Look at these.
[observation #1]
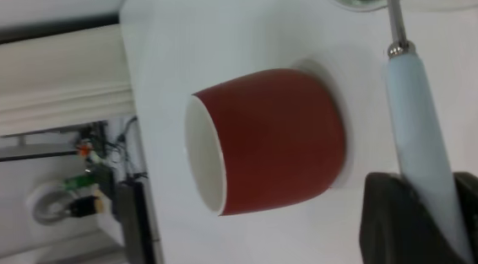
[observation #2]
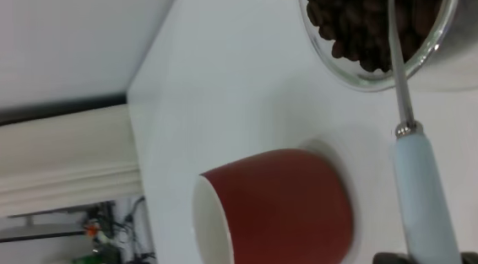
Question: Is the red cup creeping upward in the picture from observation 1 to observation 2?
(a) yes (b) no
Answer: (b)

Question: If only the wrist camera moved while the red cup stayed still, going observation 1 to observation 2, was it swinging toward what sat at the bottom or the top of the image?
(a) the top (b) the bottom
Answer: (a)

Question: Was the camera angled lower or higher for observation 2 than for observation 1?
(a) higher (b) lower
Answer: (a)

